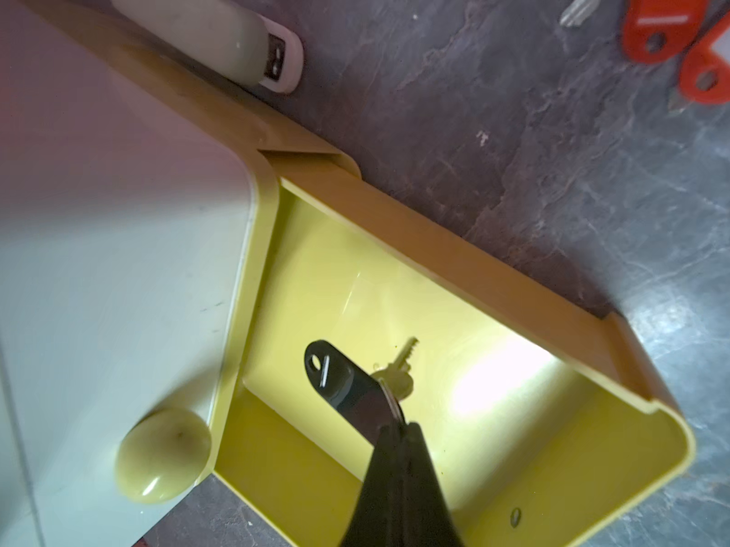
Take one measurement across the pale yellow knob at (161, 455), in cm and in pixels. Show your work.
Real span ≈ 2.8 cm
Opposite edges: (138, 422), (185, 490)
Apparent span = √((185 − 138)² + (490 − 422)²) = 83 px
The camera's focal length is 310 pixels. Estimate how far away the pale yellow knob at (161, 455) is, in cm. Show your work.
Distance = focal length × real span ÷ apparent span = 310 × 2.8 ÷ 83 = 10.5 cm
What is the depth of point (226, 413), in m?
0.17
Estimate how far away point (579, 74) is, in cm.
12.1
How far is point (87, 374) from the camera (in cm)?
8.3
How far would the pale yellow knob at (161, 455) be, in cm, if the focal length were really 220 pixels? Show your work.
Distance = focal length × real span ÷ apparent span = 220 × 2.8 ÷ 83 = 7.4 cm
